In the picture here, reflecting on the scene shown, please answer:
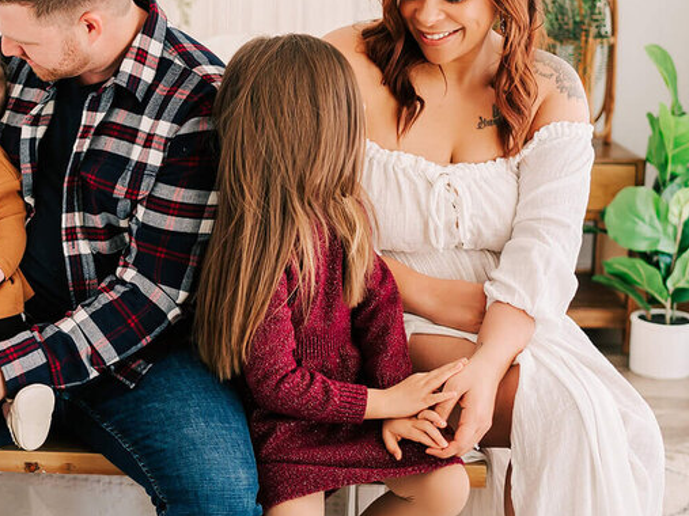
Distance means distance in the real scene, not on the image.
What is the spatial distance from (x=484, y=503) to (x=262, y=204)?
0.63m

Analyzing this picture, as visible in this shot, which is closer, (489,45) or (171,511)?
(171,511)

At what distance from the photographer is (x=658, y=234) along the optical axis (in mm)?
2983

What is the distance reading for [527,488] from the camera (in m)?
1.67

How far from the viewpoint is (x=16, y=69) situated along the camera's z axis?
1719mm

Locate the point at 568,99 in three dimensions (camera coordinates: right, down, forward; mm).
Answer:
(348, -250, 1896)

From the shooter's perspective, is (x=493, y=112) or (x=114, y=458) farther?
(x=493, y=112)

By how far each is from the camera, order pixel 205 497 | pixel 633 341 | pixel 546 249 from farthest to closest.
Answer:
pixel 633 341 > pixel 546 249 > pixel 205 497

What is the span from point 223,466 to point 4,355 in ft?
1.10

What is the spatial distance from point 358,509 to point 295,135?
66cm

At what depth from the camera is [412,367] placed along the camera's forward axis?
5.74 ft

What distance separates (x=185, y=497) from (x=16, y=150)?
0.57 metres

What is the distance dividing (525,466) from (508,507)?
6.1 inches

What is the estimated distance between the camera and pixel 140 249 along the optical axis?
159 centimetres

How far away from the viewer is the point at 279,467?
157cm

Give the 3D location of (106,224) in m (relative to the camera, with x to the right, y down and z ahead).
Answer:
(-0.34, -0.05, 1.62)

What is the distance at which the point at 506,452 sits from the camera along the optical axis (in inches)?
71.7

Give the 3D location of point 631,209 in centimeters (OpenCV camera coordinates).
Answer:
(70, -12, 299)

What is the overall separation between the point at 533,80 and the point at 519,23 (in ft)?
0.31

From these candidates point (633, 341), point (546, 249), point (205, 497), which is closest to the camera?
point (205, 497)

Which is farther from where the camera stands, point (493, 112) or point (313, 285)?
point (493, 112)

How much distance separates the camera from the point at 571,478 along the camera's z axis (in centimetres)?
165

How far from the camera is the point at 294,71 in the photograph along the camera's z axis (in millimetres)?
1537
